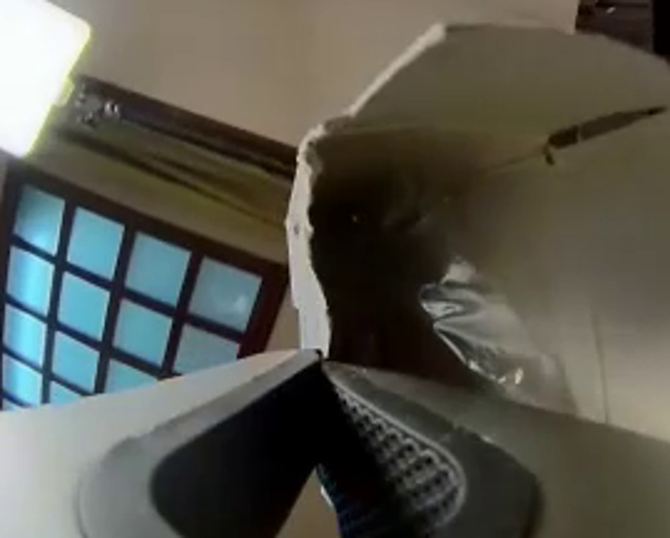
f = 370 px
**Question:** If I'm looking through this camera, how far away is the spot at pixel (x=240, y=300) in m?
**Answer:** 1.32 meters

**Question:** How far from the camera would you say the spot at pixel (x=70, y=325) is in m?
**Answer:** 1.36 meters

**Question:** Figure out whether the spot at pixel (x=235, y=185) or the spot at pixel (x=591, y=6) is nearer the camera.
**Answer:** The spot at pixel (x=591, y=6)

**Question:** Tell me the distance from the viewpoint to the spot at pixel (x=100, y=349). Give it in m.
**Answer:** 1.39 meters

**Question:** 0.9 meters: is the spot at pixel (x=18, y=38) farther than that from the camera? Reply YES or NO.
**Answer:** NO

